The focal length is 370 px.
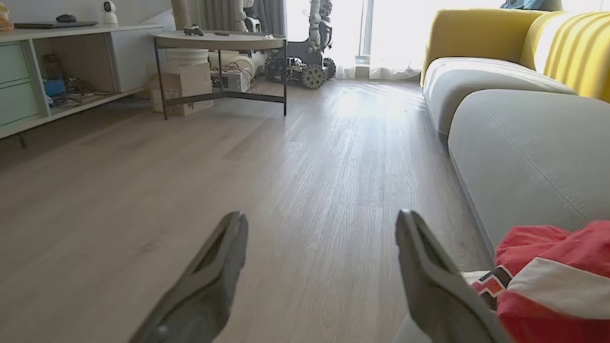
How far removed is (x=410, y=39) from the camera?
3.759 meters

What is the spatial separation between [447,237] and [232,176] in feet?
2.844

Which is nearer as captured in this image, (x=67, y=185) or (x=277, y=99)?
(x=67, y=185)

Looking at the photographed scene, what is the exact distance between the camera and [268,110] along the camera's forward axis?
8.497 ft

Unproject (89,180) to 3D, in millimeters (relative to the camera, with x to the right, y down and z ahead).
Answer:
(-863, 35, 1523)

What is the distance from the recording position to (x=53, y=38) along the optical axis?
82.51 inches

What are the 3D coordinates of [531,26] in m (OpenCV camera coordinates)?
(1.521, -0.974, 2.427)

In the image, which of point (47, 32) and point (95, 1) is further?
point (95, 1)

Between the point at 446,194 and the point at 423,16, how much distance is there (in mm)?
2833

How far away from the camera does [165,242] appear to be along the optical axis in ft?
3.690

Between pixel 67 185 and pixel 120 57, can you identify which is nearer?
pixel 67 185

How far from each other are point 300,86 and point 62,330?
286.8 centimetres

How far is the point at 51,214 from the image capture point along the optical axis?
1.280 meters

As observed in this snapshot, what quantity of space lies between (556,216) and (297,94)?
8.528ft

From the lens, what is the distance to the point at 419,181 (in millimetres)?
1522

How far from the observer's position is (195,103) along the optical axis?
2.556 metres

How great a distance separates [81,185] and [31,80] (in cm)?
55.6

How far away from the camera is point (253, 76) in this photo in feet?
11.550

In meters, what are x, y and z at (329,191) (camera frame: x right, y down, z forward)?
(0.093, 0.078, 1.439)

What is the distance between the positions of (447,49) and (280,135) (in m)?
1.535

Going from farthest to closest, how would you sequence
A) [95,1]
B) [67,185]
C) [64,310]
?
[95,1], [67,185], [64,310]

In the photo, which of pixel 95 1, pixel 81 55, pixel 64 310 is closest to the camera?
pixel 64 310

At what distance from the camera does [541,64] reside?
210.0cm
